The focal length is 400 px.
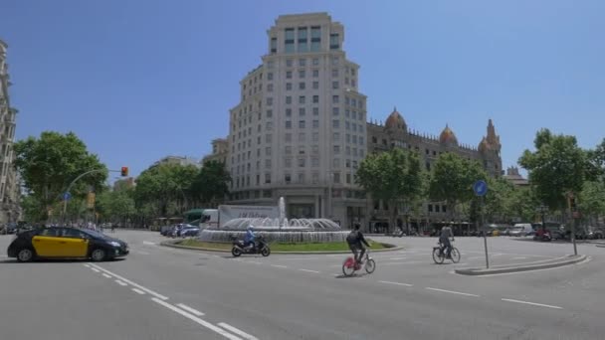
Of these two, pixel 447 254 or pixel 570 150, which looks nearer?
pixel 447 254

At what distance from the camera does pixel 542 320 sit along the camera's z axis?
22.5ft

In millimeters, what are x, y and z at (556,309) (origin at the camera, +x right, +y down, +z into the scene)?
(4943, 2718, 7832)

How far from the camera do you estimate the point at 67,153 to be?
46.2m

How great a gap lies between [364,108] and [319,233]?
182ft

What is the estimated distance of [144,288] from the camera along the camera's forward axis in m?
9.91

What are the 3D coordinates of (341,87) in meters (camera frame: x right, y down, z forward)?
(7.24, -15.12, 74.19)

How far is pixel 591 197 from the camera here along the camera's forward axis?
55.6 m

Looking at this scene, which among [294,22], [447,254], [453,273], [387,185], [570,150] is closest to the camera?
[453,273]

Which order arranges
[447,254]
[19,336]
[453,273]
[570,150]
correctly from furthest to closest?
[570,150] > [447,254] > [453,273] > [19,336]

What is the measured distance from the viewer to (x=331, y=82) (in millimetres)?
74500

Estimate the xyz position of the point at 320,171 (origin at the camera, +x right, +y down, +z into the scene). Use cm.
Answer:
(326, 26, 7138)

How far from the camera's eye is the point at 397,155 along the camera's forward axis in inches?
2635

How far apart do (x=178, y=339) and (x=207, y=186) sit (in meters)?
73.7

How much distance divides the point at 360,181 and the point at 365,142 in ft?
38.0

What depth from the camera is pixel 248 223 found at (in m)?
30.1

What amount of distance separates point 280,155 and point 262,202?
9058mm

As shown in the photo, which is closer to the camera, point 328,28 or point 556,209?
point 556,209

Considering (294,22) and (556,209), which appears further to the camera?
(294,22)

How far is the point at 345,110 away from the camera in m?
74.7

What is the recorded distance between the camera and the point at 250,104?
79.9 m

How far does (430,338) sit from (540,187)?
5425cm

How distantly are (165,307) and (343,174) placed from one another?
215 ft
